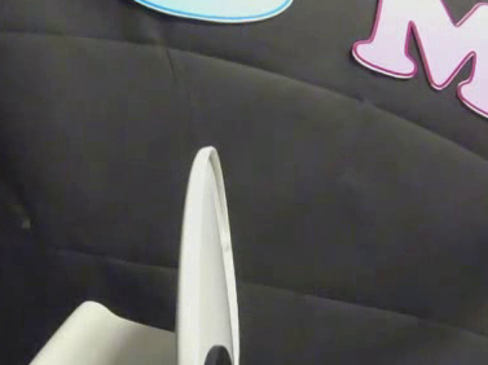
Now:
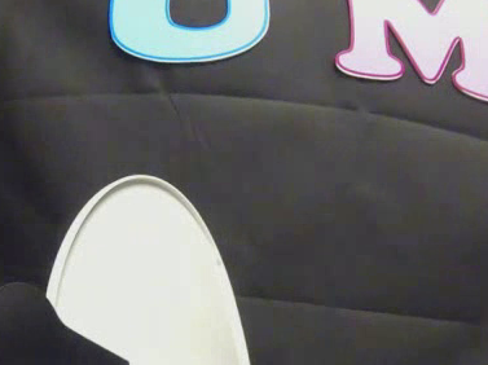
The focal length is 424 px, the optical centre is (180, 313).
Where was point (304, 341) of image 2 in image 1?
[265, 326]
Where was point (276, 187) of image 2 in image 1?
[265, 165]
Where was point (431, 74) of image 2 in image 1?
[440, 80]
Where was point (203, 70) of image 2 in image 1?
[212, 30]
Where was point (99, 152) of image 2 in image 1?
[74, 100]
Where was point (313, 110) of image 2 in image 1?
[317, 92]
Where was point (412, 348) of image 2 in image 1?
[367, 339]
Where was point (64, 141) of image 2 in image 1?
[34, 84]
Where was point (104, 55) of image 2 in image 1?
out of view
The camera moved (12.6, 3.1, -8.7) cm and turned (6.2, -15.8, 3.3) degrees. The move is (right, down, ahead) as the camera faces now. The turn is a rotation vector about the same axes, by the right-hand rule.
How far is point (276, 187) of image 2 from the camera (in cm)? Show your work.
In image 1: (265, 165)
Lens distortion: too large to triangulate
Estimated depth ≈ 67.9 cm
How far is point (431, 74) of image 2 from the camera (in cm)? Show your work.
In image 1: (440, 80)
Lens distortion: too large to triangulate
Estimated depth ≈ 52.4 cm
